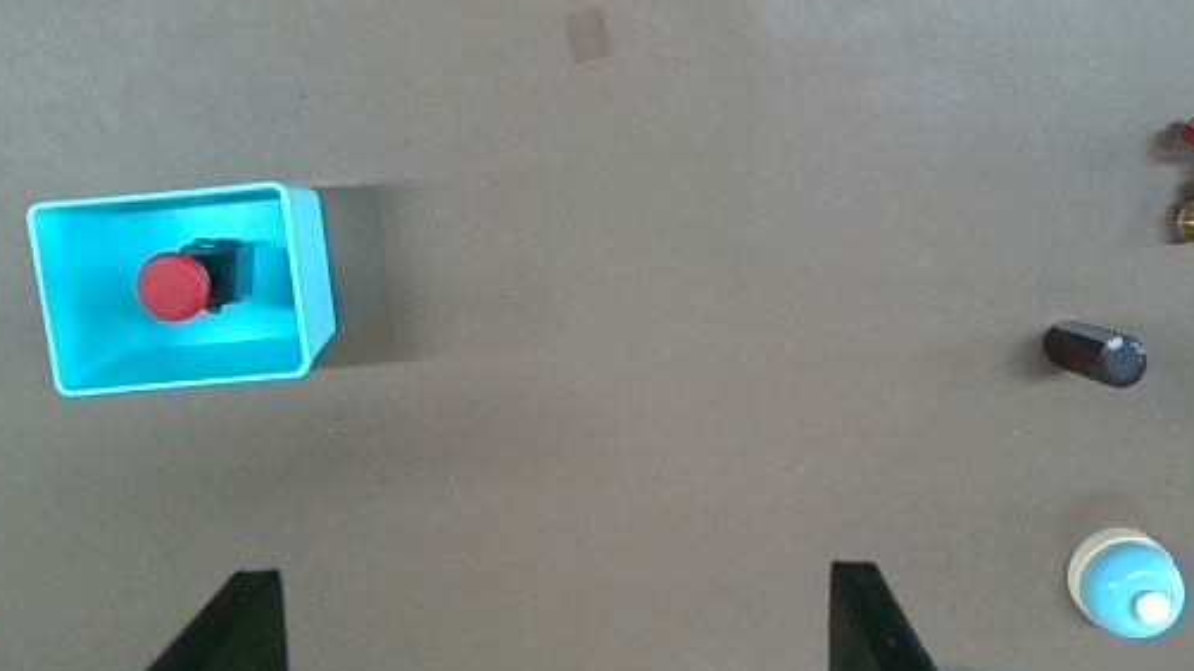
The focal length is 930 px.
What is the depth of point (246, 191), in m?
0.506
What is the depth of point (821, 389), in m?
0.575
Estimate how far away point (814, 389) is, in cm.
57.5
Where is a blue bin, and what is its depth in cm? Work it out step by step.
Position in the image: (93, 241)
Opposite edges: (42, 301), (328, 275)
Size in the image = √((328 - 42)² + (301 - 275)²) = 287 px
Physical size ≈ 15.3 cm
Distance = focal length × physical size / size in the image = 930 × 15.3 / 287 = 49.6 cm
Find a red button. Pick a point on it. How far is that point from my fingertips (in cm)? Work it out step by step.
Where the fingertips would meet: at (563, 587), depth ≈ 16.4 cm
Red button: at (172, 277), depth ≈ 48.9 cm
Ahead = object depth - fingertip depth = 48.9 - 16.4 = 32.5 cm
Right of the fingertips ≈ -22.9 cm
Down from the fingertips ≈ -4.2 cm
Distance = √(ahead² + right² + down²) = √(32.5² + (-22.9)² + (-4.2)²) = 40.0 cm
